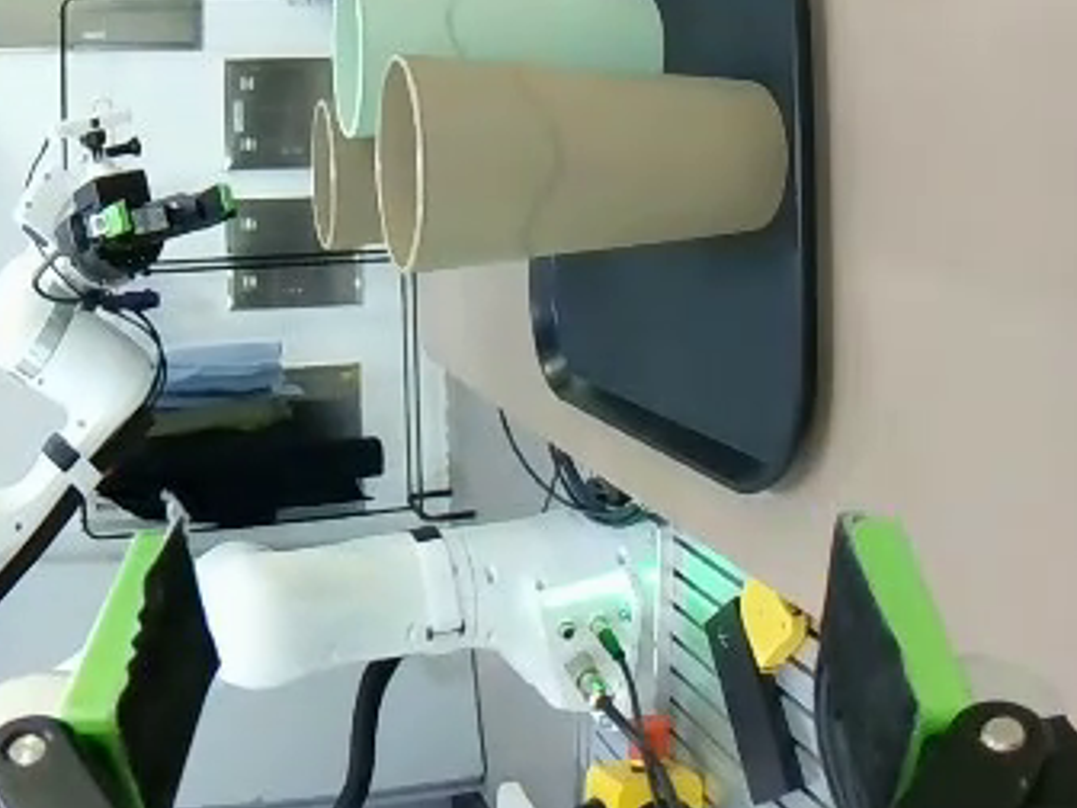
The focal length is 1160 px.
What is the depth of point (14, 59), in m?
4.030
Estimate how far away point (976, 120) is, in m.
0.356
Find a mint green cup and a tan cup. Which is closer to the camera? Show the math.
Mint green cup: pixel (395, 11), depth ≈ 53.0 cm
Tan cup: pixel (508, 161), depth ≈ 42.4 cm
Depths: 42.4 < 53.0
Answer: tan cup
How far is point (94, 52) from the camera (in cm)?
411.0
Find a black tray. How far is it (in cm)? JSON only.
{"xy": [681, 341], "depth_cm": 56.7}
